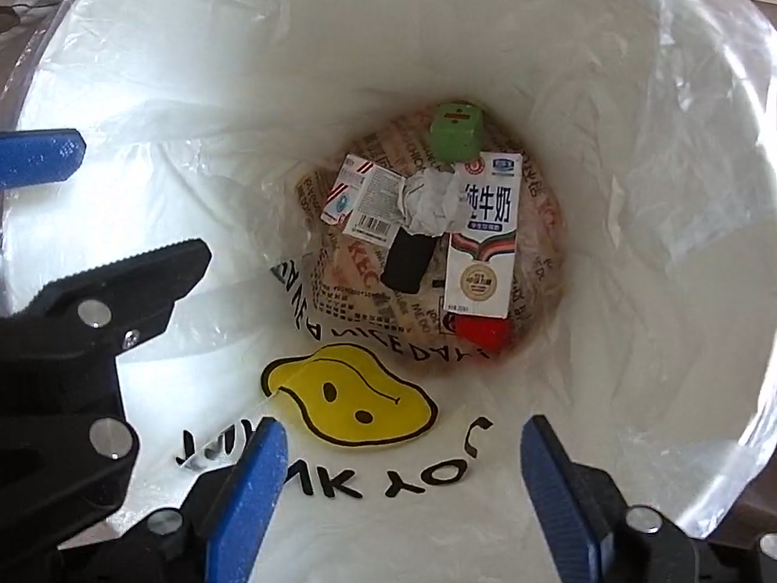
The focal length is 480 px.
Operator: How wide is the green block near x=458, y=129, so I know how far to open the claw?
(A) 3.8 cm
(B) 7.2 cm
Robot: (A) 3.8 cm
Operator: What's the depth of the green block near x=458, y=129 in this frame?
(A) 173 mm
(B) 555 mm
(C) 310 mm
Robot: (C) 310 mm
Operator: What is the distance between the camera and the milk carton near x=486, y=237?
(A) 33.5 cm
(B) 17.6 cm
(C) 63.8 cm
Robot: (A) 33.5 cm
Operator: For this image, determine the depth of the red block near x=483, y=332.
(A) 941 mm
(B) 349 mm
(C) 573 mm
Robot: (B) 349 mm
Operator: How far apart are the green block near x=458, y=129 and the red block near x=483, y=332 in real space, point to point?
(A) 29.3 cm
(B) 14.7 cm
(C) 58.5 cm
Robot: (B) 14.7 cm
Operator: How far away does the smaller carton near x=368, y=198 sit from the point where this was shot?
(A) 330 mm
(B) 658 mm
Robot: (A) 330 mm
